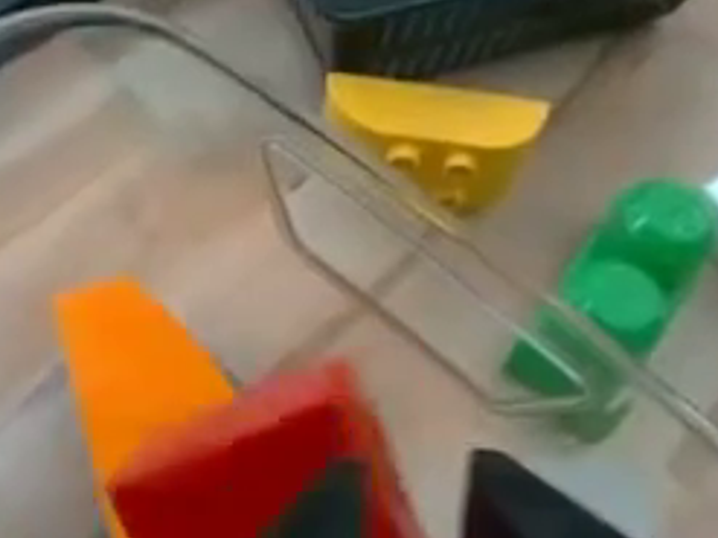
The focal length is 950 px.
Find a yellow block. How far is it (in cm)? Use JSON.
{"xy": [452, 132], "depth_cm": 26.0}
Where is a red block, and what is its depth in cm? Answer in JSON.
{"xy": [204, 487], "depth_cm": 12.2}
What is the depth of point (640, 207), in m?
0.251
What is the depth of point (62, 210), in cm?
27.4
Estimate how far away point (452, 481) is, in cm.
24.9
